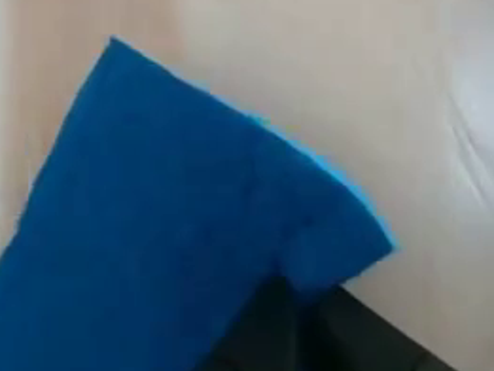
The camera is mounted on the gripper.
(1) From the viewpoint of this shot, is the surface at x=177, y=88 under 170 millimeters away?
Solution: yes
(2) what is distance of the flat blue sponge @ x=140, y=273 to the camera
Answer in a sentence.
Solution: Relative to the camera, the flat blue sponge @ x=140, y=273 sits at a depth of 117 millimeters.
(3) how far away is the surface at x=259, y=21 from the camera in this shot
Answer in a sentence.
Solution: The camera is separated from the surface at x=259, y=21 by 127 millimeters.
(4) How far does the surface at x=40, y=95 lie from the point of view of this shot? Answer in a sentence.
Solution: The estimated depth of the surface at x=40, y=95 from the camera is 133 millimeters.
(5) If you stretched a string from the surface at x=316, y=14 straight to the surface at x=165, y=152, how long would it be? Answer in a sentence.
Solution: The distance from the surface at x=316, y=14 to the surface at x=165, y=152 is 42 millimeters.
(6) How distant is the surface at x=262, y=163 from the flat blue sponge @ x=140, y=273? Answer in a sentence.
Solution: The surface at x=262, y=163 lies at a distance from the flat blue sponge @ x=140, y=273 of about 32 millimeters.
